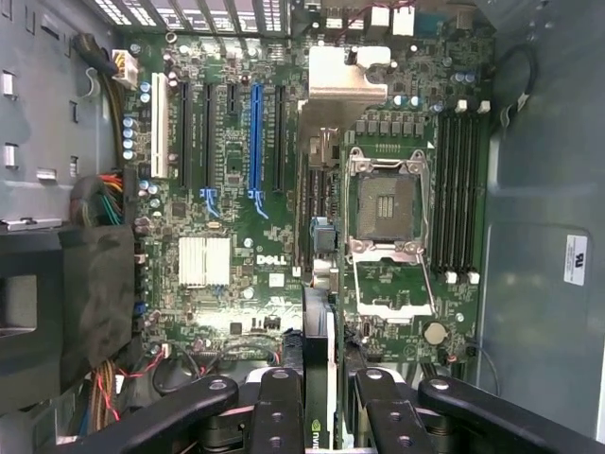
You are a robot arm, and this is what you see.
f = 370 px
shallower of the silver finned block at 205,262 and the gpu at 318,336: the gpu
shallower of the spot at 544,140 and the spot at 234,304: the spot at 544,140
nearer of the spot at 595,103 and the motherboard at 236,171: the spot at 595,103
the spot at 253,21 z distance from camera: 29.2 cm
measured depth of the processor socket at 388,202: 33.0 cm
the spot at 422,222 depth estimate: 33.2 cm
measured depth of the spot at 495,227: 32.0 cm
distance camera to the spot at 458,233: 33.3 cm
